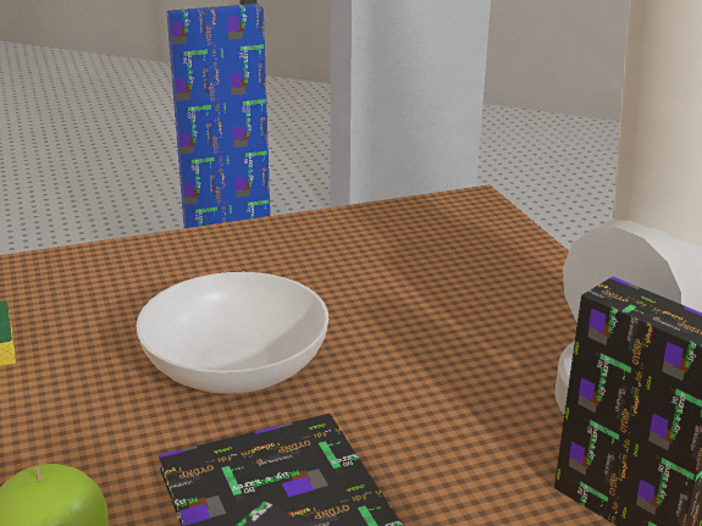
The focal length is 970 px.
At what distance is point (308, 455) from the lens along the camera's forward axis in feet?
2.404

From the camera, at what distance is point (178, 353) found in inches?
33.90

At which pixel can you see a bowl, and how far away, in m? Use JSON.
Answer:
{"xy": [232, 331], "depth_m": 0.899}

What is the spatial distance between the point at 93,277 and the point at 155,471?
320mm

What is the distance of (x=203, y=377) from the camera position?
2.531ft

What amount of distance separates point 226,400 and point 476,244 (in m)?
0.378

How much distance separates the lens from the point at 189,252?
1.048 m

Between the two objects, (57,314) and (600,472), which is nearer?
(600,472)

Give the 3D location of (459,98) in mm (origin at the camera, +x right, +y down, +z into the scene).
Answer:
(288, -437, 2580)

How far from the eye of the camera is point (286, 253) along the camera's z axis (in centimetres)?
104.8

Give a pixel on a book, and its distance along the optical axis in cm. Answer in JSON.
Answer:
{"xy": [319, 496], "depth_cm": 69.4}

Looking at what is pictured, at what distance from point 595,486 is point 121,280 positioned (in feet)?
1.728

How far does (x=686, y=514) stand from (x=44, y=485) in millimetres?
416

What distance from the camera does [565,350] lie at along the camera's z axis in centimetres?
82.5

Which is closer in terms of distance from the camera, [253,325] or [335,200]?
[253,325]

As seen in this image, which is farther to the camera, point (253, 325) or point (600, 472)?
point (253, 325)

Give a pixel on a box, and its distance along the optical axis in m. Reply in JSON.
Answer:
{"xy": [648, 413], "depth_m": 0.635}

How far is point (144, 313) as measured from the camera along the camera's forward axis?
84.6cm

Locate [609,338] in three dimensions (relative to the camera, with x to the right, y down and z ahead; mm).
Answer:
(169, 50, 638)

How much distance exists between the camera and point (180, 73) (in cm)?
200.9
